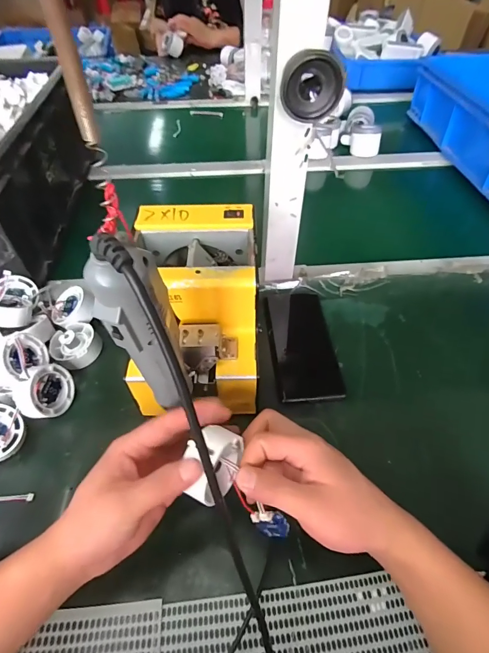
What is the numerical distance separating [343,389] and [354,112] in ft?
2.292

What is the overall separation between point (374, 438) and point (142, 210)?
13.49 inches

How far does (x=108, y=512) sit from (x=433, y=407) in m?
0.344

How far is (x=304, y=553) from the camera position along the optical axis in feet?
1.048

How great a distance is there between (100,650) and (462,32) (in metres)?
2.766

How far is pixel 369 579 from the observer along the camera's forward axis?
30.8 centimetres

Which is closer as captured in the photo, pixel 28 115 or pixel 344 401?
pixel 344 401

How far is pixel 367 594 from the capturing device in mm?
301

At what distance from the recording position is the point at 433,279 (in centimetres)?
51.8

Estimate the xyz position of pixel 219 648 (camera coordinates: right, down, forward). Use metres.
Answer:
(-0.018, 0.244, 0.284)

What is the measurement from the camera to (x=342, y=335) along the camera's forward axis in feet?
1.546

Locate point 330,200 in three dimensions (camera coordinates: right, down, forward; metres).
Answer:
(0.198, -0.291, 0.865)

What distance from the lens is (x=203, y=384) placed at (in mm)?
357

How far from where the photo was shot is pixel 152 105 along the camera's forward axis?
999 mm

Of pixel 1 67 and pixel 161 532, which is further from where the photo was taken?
pixel 1 67

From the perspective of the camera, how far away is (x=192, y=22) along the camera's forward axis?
120.8cm

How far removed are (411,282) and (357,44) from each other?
0.922 meters

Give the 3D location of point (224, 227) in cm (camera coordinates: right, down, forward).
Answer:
(-2.1, -10.3, 39.0)

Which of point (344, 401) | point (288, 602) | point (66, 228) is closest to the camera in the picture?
point (288, 602)

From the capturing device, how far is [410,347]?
0.459 m

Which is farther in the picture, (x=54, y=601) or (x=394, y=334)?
(x=394, y=334)

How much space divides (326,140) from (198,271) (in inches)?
22.65

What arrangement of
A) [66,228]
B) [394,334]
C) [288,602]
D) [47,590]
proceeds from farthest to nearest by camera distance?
[66,228]
[394,334]
[288,602]
[47,590]
